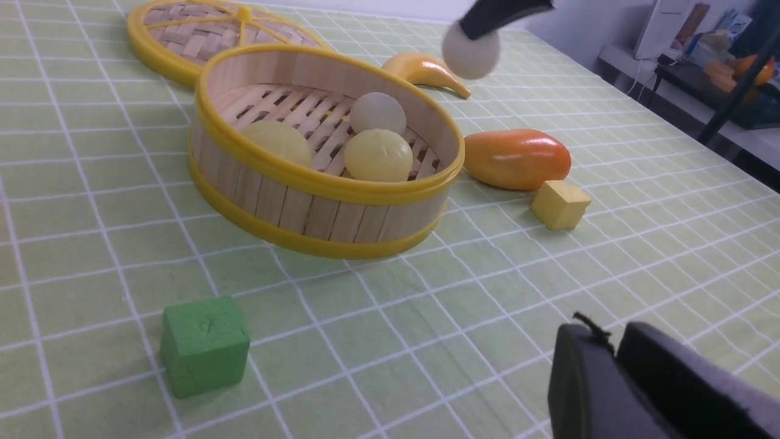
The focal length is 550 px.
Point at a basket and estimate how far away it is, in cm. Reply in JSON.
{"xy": [329, 215], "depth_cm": 38.1}
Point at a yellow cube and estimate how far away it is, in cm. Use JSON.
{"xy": [562, 202], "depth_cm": 51.8}
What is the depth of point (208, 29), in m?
0.566
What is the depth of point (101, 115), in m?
0.449
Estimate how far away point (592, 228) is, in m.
0.560
